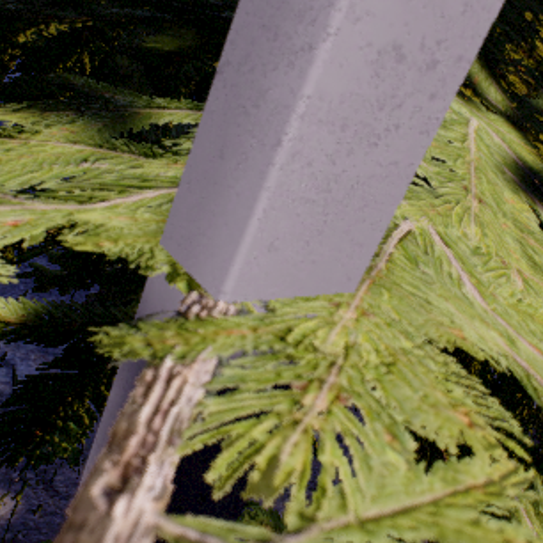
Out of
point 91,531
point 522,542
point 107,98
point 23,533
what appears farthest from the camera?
point 23,533

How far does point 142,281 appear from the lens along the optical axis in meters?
1.79

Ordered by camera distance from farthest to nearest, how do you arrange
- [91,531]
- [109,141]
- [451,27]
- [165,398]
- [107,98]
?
[107,98]
[109,141]
[451,27]
[165,398]
[91,531]

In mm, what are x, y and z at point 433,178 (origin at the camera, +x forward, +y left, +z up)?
(1051, -314, 180)

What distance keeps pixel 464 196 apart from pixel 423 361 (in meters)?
0.63

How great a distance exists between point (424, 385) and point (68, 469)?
9.90 feet

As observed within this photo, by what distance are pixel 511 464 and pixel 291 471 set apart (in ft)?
0.53

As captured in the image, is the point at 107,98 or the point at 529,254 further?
the point at 107,98

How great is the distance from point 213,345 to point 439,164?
78cm

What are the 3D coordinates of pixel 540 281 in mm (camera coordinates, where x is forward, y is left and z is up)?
(968, -478, -16)

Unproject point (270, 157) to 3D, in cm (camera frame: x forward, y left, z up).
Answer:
(51, 0, 11)

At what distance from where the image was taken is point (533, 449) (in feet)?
8.38

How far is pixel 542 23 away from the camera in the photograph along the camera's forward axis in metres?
2.46

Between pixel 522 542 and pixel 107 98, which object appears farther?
pixel 107 98

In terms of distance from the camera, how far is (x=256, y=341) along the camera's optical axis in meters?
0.52

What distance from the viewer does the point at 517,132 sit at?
169 centimetres

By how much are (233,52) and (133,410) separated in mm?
366

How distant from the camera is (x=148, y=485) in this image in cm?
35

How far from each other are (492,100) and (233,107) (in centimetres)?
152

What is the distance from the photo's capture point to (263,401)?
0.44m

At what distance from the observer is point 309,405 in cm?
44

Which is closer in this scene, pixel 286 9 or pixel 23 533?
pixel 286 9

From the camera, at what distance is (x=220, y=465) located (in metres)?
0.37
